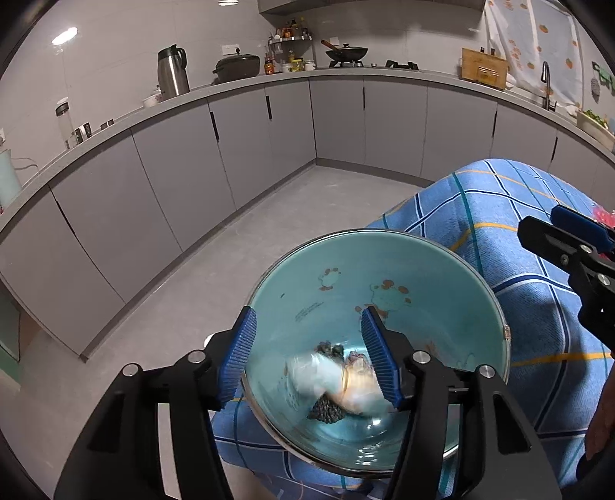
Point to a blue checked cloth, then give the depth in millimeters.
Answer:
(500, 215), 213 millimeters

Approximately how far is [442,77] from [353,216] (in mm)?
1001

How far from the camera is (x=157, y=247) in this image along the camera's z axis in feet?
3.077

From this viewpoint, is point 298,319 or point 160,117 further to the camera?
point 160,117

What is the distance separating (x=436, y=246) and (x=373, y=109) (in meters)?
1.433

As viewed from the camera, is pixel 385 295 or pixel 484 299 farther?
pixel 385 295

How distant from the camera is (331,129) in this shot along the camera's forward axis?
5.080 ft

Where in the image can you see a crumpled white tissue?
(331, 379)

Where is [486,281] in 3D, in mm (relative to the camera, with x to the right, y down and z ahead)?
(174, 28, 182)

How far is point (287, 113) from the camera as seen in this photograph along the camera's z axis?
1.327m

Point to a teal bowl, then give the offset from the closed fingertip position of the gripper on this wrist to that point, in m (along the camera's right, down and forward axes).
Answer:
[346,285], offset (0.047, 0.004, 0.152)

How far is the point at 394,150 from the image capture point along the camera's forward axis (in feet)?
4.573

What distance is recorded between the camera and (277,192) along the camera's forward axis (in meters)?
1.567

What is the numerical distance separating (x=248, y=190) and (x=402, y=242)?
1233mm

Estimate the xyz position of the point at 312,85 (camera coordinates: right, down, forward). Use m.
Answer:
(0.033, -1.176, 1.371)

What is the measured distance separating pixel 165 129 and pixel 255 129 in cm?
54.7

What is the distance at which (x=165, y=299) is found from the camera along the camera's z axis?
3.147ft

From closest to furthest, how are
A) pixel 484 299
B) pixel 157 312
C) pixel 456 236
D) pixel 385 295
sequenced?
pixel 484 299
pixel 456 236
pixel 385 295
pixel 157 312

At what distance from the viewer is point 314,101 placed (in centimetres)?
145.3

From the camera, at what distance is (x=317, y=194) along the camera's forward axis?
149.5cm
